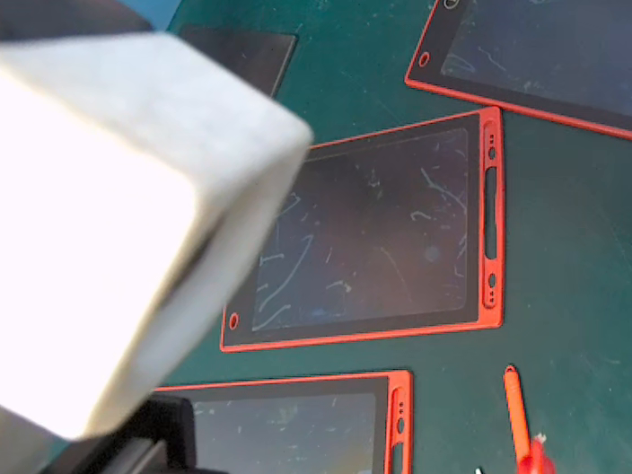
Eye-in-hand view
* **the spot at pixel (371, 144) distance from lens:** 467 millimetres
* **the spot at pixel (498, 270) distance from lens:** 369 millimetres
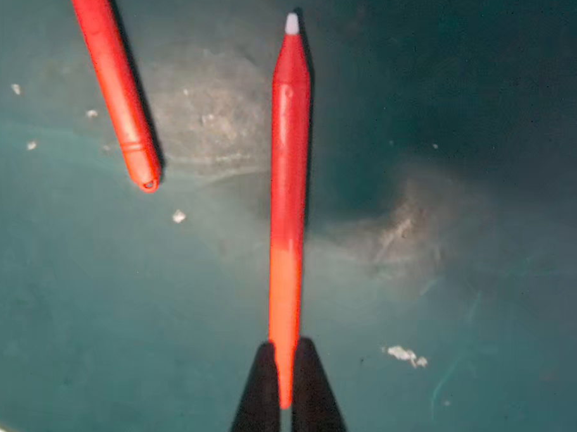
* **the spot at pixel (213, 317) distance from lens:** 143 millimetres
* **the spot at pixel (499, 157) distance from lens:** 105 millimetres
